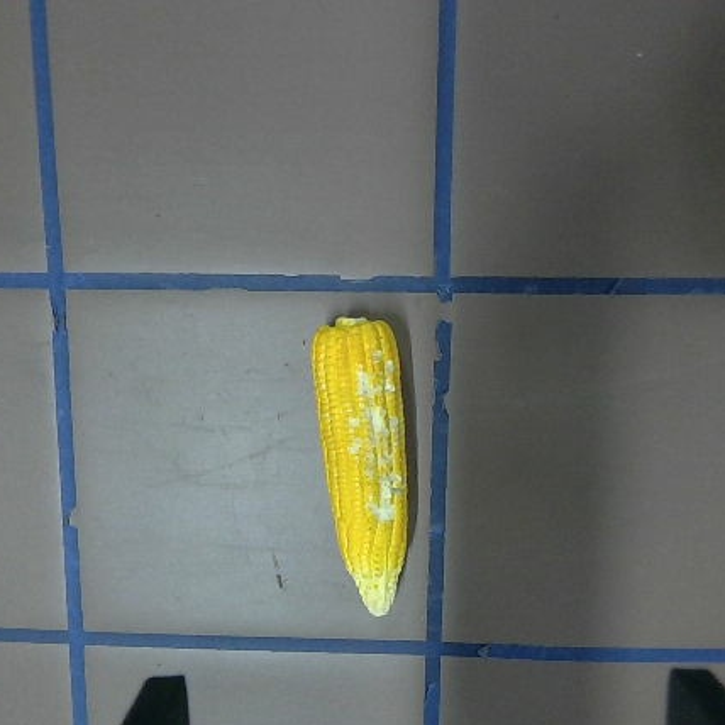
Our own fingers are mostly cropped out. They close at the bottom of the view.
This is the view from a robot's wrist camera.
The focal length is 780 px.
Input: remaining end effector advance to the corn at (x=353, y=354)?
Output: 303 millimetres
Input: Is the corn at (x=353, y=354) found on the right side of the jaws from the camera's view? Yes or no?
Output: no
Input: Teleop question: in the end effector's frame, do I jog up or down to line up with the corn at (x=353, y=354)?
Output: up
